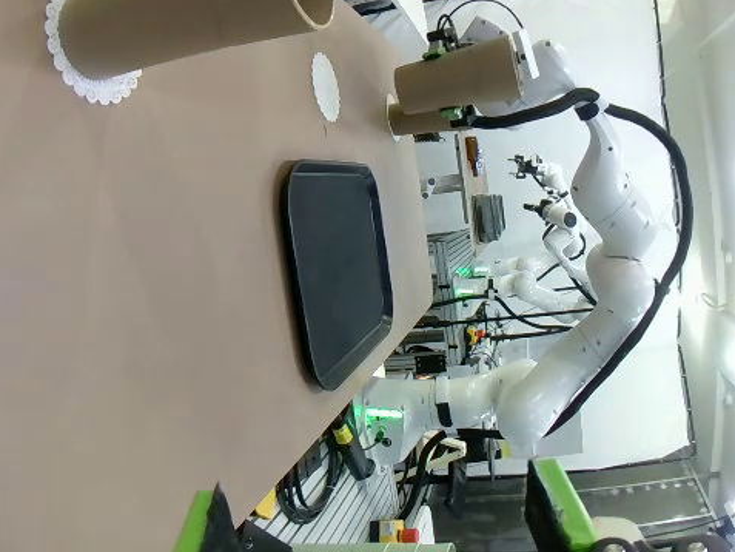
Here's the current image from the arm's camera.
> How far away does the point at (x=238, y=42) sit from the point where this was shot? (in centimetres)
29.2 cm
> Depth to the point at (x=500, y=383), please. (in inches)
41.4 in
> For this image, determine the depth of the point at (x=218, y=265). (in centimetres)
46.1 cm
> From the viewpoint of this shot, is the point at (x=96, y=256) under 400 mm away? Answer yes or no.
yes
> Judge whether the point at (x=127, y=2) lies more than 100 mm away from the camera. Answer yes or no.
yes
